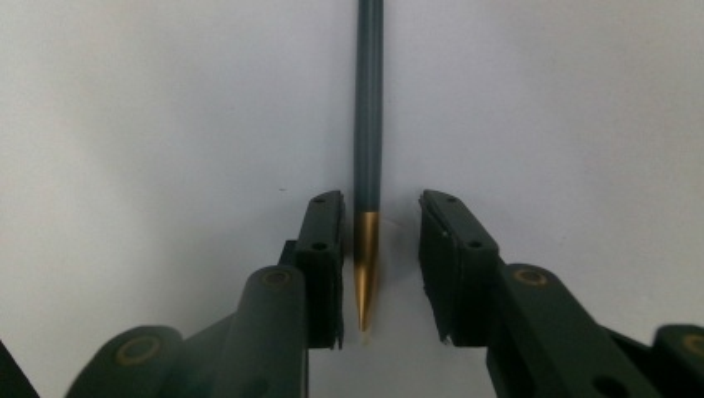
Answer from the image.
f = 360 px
1. Estimate the true distance between the point at 581,138 and the pencil at 369,166. In inches, please. Answer in JSON.
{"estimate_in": 2.6}
2. Say whether the pencil at 369,166 is located less than 9 inches from the camera that shot this. Answer in JSON.
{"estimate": true}
3. Between the point at 200,345 and the point at 581,138, which is at greater depth? Answer in JSON.
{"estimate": "point at 581,138"}
